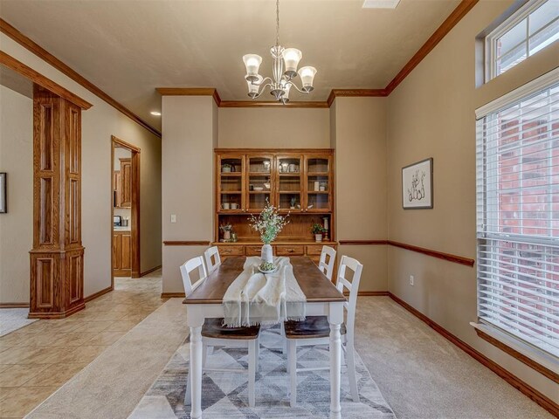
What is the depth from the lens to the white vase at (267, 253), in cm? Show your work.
Edge pixels: (267, 244), (267, 262)
True size across the view ≈ 15.6 cm
Size in pixels = 262 - 244 = 18 px
Focal length ≈ 290 px
Depth = focal length · true size / size in pixels = 290 · 15.6 / 18 = 251.3 cm
